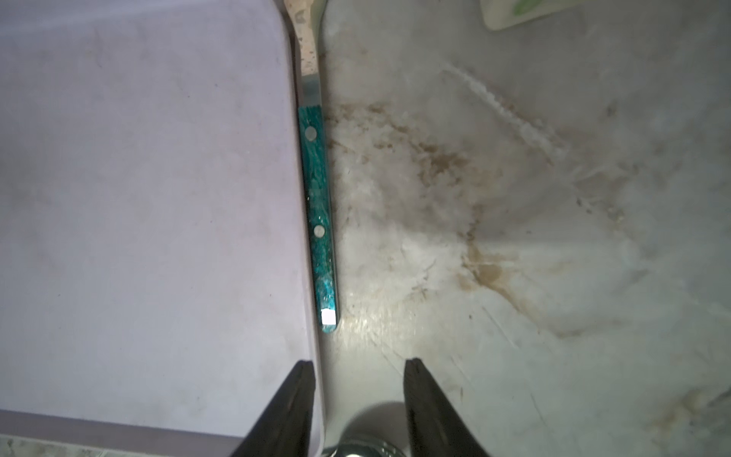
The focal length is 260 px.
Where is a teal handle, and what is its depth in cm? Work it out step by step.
Location: (313, 143)
Opposite edges: (310, 105), (329, 332)
Size in pixels = sqrt((329 - 310)^2 + (332 - 105)^2) = 228 px
Physical size ≈ 11.6 cm
Distance = focal length * physical size / size in pixels = 260 * 11.6 / 228 = 13.2 cm
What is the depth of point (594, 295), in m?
0.132
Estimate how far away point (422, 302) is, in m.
0.147
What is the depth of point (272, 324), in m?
0.161
